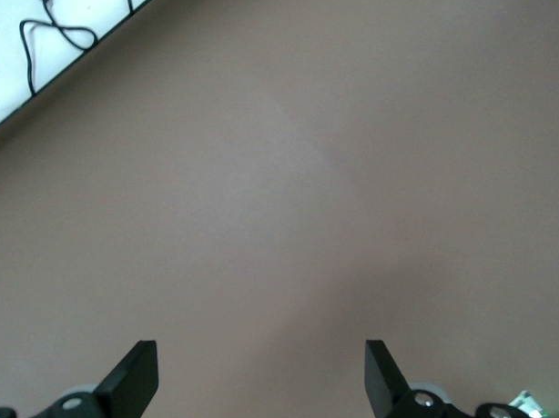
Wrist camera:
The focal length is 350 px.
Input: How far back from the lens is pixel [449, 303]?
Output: 51.5 centimetres
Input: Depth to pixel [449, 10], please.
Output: 52.5 centimetres
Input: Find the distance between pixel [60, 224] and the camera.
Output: 53.3 centimetres
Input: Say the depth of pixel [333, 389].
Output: 52.2 centimetres
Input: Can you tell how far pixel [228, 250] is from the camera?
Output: 52.5 centimetres
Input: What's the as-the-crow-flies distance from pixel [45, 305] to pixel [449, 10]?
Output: 75.0 centimetres
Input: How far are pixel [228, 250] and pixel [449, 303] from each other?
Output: 33.8 centimetres
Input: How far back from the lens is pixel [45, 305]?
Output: 52.5 centimetres
